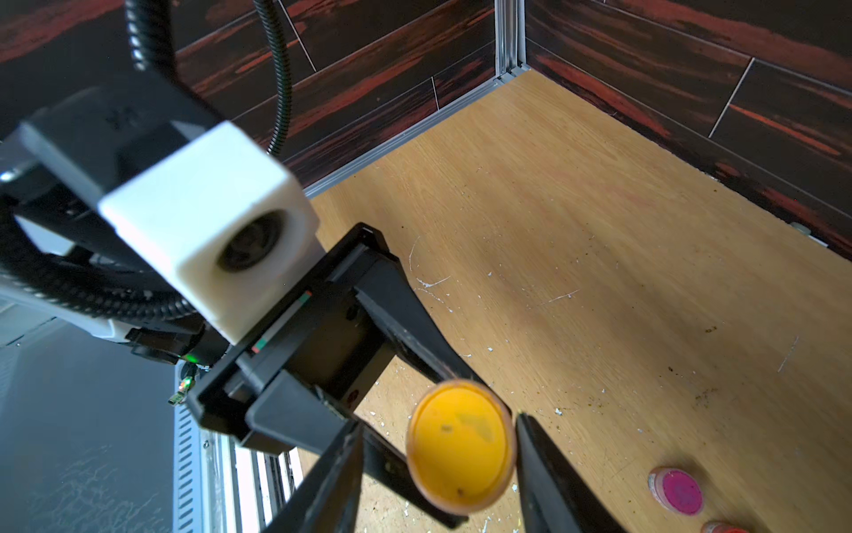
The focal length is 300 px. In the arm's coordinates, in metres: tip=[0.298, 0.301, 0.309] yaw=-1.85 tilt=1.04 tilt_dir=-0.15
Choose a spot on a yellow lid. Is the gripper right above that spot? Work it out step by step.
Yellow lid: pixel (461, 443)
Going straight down, the gripper lands at: (433, 433)
Offset right in the image ≈ 0.009 m
Offset up in the image ≈ -0.003 m
Image right, in the arm's axes = (cos(yaw), sin(yaw)) = (cos(-1.85), sin(-1.85)) = (-0.276, -0.961)
Image up, in the arm's axes = (-sin(yaw), cos(yaw)) = (0.961, -0.276)
Move = offset right × image right + offset up × image up = 0.009 × (-0.276, -0.961) + (-0.003) × (0.961, -0.276) = (-0.005, -0.008) m
New position = tip + move = (0.298, 0.301) + (-0.005, -0.008) = (0.293, 0.293) m
Distance to move = √((-0.005)² + (-0.008)²) = 0.009 m
Lined up (within 0.02 m)? 0.009 < 0.02, so yes
